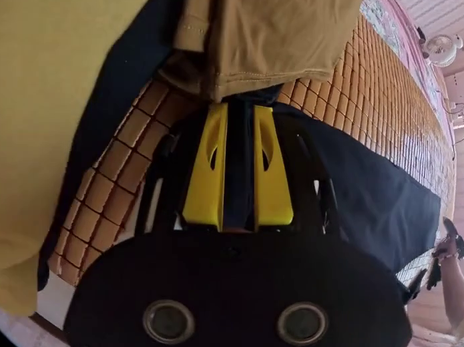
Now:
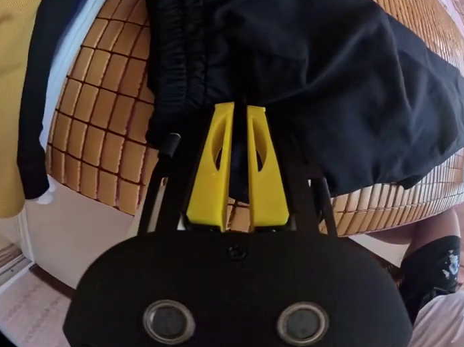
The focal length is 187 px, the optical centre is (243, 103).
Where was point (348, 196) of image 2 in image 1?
hidden
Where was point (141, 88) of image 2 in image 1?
hidden
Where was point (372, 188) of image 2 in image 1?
hidden
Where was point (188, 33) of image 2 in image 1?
hidden
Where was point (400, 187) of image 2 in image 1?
hidden
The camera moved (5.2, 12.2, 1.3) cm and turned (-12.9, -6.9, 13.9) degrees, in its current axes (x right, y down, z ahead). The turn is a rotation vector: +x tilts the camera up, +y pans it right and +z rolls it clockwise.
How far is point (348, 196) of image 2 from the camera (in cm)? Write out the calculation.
Same point in image 1: hidden, so can't triangulate
Depth ≈ 20.1 cm
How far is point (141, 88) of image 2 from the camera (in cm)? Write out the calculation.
Same point in image 1: hidden, so can't triangulate
Depth ≈ 16.9 cm
